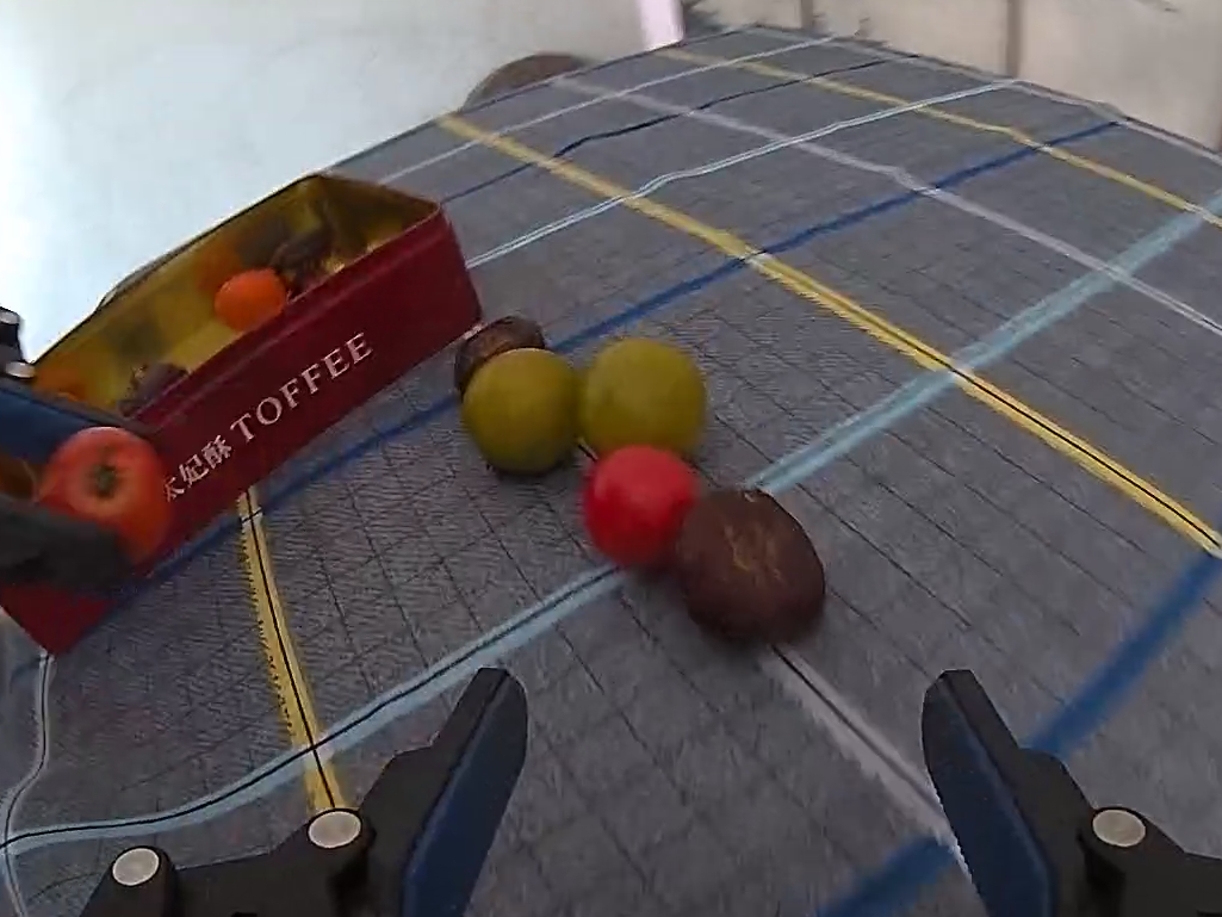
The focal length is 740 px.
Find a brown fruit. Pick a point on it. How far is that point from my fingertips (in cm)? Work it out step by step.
Where the fingertips would meet: pixel (725, 692), depth ≈ 12.9 cm
Brown fruit: pixel (749, 572), depth ≈ 15.6 cm
Forward = object depth − fingertip depth = 15.6 − 12.9 = 2.7 cm
Right of the fingertips ≈ 0.5 cm
Down from the fingertips ≈ -1.9 cm
Distance = √(forward² + right² + down²) = √(2.7² + 0.5² + (-1.9)²) = 3.3 cm
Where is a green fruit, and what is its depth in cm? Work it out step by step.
Location: (523, 400)
Edge pixels: (518, 472), (521, 348)
Size in the image = √((521 − 518)² + (472 − 348)²) = 124 px
Actual size ≈ 3.5 cm
Depth = focal length × actual size ÷ size in the image = 740 × 3.5 ÷ 124 = 20.9 cm
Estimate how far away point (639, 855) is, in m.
0.135
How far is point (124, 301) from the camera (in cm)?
28.4
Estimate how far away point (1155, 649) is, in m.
0.151
